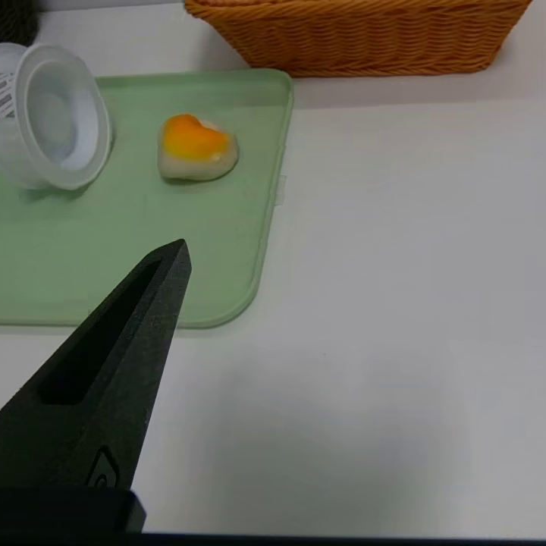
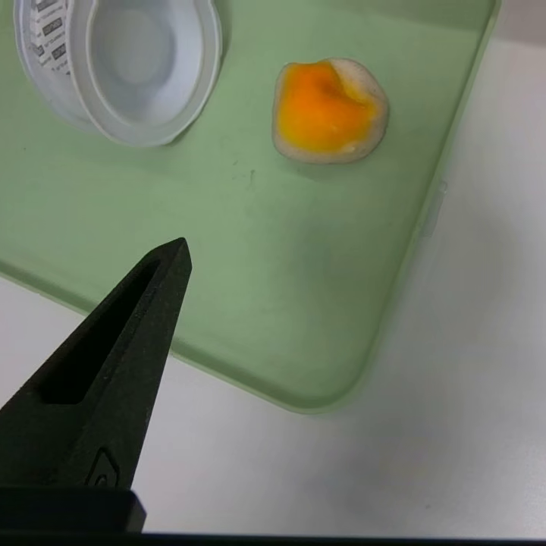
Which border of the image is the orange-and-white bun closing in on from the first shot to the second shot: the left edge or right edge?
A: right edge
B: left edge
A

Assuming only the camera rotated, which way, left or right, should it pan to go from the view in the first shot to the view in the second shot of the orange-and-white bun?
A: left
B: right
A

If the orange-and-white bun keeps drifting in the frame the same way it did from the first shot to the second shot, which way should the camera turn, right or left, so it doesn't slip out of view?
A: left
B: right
B

